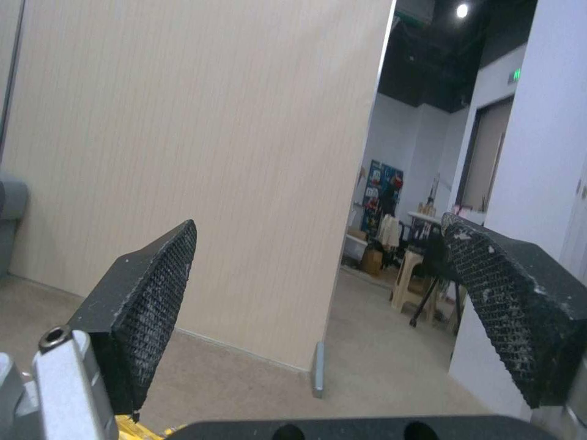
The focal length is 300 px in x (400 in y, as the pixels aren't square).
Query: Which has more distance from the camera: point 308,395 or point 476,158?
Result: point 476,158
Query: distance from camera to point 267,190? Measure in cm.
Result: 107.4 centimetres
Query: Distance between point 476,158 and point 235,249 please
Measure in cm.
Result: 432.6 centimetres
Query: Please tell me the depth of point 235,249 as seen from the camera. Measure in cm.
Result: 112.1 centimetres
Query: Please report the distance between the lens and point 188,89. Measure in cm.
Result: 100.3 centimetres
